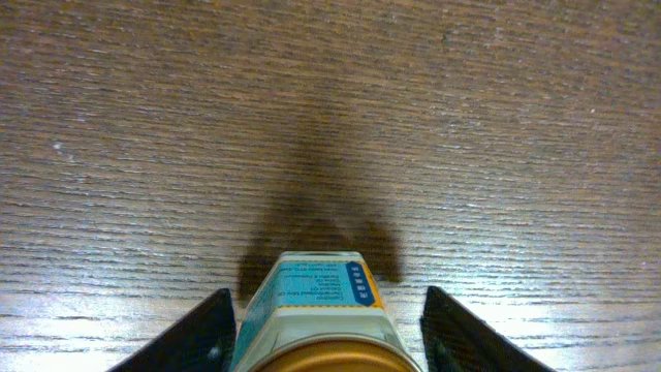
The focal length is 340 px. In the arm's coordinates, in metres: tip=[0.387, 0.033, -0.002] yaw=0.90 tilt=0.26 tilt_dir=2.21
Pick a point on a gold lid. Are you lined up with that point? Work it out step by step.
Gold lid: at (347, 355)
Going straight down, the gripper lands at: (326, 292)
Error right in the image ≈ 0.002 m
Error up in the image ≈ 0.010 m (measured in the arm's xy plane; from this camera angle, the point appears below the landing spot)
Image right, in the arm's axes = (cos(yaw), sin(yaw)) = (cos(0.90), sin(0.90)) = (0.622, 0.783)
Image up, in the arm's axes = (-sin(yaw), cos(yaw)) = (-0.783, 0.622)
Move = error right · image right + error up · image up = 0.002 · (0.622, 0.783) + 0.010 · (-0.783, 0.622) = (-0.007, 0.008) m
Target = tip + move = (0.387, 0.033) + (-0.007, 0.008) = (0.380, 0.041) m
Distance to move = √((-0.007)² + 0.008²) = 0.011 m
Lined up (within 0.02 m)? 0.011 < 0.02, so yes
